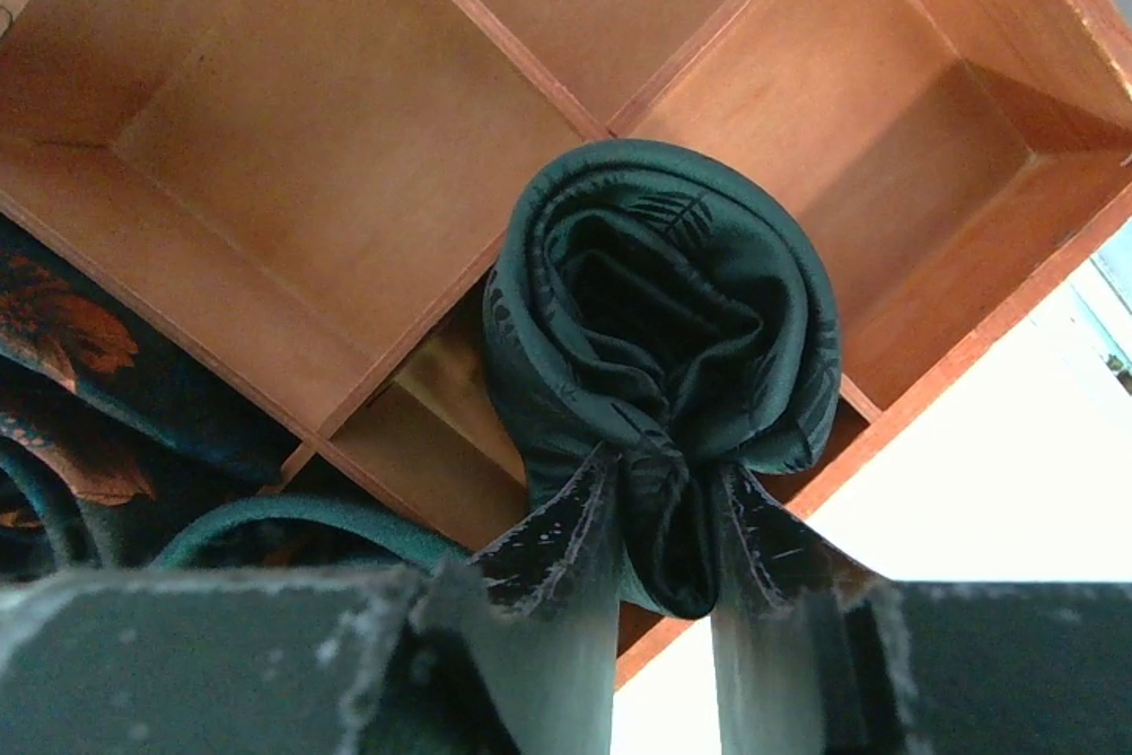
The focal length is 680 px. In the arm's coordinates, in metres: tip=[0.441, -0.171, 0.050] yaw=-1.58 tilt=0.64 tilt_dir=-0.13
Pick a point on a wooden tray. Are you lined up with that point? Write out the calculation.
Wooden tray: at (269, 158)
Where the gripper would land if lowered straight down: (662, 459)
Offset right in the picture ≈ -0.093 m
Offset up in the picture ≈ 0.067 m
Picture right, in the arm's axes = (cos(yaw), sin(yaw)) = (cos(-1.58), sin(-1.58)) = (-0.009, -1.000)
Picture up, in the arm's axes = (-sin(yaw), cos(yaw)) = (1.000, -0.009)
Move = offset right × picture right + offset up × picture up = -0.093 × (-0.009, -1.000) + 0.067 × (1.000, -0.009) = (0.068, 0.092) m
New position = tip + move = (0.441, -0.171) + (0.068, 0.092) = (0.509, -0.079) m
Length of the move = √(0.068² + 0.092²) = 0.114 m
Lined up (within 0.02 m)? 0.114 ≥ 0.02, so no
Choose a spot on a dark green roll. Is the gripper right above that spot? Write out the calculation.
Dark green roll: at (662, 338)
Where the gripper would land if lowered straight down: (662, 459)
Offset right in the picture ≈ 0.000 m
Offset up in the picture ≈ 0.028 m
Picture right, in the arm's axes = (cos(yaw), sin(yaw)) = (cos(-1.58), sin(-1.58)) = (-0.009, -1.000)
Picture up, in the arm's axes = (-sin(yaw), cos(yaw)) = (1.000, -0.009)
Move = offset right × picture right + offset up × picture up = 0.000 × (-0.009, -1.000) + 0.028 × (1.000, -0.009) = (0.028, 0.000) m
New position = tip + move = (0.441, -0.171) + (0.028, 0.000) = (0.469, -0.171) m
Length of the move = √(0.028² + 0.000²) = 0.028 m
Lined up (within 0.02 m)? 0.028 ≥ 0.02, so no
